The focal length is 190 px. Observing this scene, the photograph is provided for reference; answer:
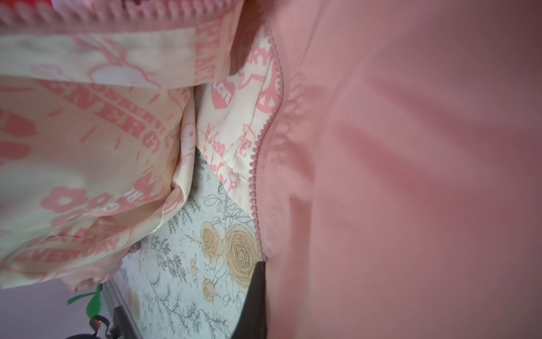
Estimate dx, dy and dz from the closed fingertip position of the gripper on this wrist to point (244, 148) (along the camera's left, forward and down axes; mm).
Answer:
(14, 23, -61)

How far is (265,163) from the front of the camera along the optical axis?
0.108 m

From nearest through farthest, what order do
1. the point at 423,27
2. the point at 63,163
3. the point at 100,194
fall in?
the point at 423,27, the point at 63,163, the point at 100,194

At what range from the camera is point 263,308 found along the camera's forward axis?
0.066 meters

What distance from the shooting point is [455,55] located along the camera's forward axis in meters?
0.061

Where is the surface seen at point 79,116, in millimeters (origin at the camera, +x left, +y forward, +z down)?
(93, 94, -23)

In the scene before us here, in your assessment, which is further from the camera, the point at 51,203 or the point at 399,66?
the point at 51,203

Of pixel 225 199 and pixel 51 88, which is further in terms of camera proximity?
pixel 225 199

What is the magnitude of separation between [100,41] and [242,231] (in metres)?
0.112

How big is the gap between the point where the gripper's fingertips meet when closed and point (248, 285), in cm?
4.1

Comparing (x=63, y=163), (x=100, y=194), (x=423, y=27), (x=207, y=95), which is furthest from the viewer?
(x=207, y=95)

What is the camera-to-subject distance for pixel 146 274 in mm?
269

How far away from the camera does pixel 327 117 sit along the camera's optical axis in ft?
0.275

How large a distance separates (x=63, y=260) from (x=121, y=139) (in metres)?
0.091

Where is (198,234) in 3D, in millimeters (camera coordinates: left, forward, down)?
(62, 170, 58)

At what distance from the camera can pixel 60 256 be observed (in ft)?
0.416

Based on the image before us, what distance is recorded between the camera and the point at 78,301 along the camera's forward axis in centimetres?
47.9

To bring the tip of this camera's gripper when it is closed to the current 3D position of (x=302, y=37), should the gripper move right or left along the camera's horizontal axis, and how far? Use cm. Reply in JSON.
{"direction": "right", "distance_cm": 1.7}

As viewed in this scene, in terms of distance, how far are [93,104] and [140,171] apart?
0.047m

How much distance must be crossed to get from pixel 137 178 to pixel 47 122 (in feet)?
0.177

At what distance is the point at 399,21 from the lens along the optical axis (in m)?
0.068

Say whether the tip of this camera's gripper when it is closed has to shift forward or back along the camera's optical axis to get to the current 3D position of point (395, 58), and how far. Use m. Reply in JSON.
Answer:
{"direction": "back", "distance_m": 0.025}

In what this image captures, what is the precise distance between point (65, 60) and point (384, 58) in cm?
11.5

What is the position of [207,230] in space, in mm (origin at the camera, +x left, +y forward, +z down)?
(51, 160, 51)

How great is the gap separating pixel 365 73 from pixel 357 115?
15 millimetres

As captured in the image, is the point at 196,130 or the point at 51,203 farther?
the point at 196,130

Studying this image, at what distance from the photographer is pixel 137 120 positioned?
0.117 metres
